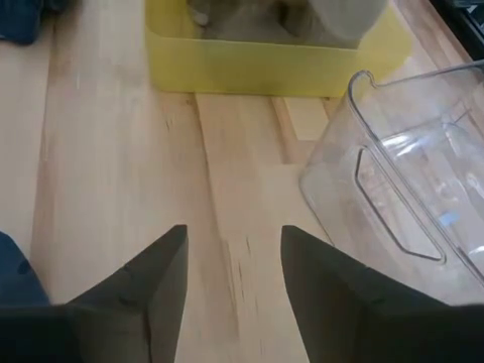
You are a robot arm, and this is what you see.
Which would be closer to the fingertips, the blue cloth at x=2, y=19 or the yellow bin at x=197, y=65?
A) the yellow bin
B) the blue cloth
A
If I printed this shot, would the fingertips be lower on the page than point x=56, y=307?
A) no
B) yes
A
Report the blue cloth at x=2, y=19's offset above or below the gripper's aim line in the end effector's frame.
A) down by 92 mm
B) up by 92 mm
B
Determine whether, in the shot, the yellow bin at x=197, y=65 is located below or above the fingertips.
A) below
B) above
B
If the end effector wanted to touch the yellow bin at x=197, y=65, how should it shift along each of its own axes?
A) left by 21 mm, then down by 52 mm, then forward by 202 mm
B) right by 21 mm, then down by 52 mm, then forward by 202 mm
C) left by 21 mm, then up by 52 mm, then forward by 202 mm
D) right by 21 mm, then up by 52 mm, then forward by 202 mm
C
